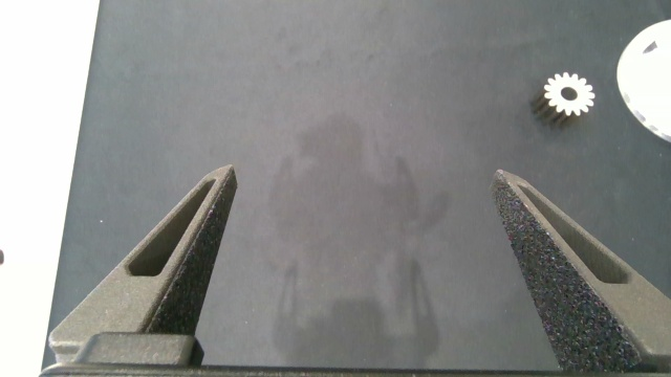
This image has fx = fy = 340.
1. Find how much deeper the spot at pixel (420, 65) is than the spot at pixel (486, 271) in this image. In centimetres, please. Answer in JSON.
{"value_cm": 5.7}
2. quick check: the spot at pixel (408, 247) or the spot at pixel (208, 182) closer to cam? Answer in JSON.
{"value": "spot at pixel (208, 182)"}
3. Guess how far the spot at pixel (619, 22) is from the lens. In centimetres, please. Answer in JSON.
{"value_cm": 35.0}
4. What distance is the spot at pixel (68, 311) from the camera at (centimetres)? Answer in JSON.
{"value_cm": 28.9}
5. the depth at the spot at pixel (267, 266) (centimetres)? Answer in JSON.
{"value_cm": 29.5}
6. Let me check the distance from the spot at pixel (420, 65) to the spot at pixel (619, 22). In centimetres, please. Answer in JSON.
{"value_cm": 21.3}
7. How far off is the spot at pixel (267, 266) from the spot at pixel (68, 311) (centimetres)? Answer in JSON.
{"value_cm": 17.5}
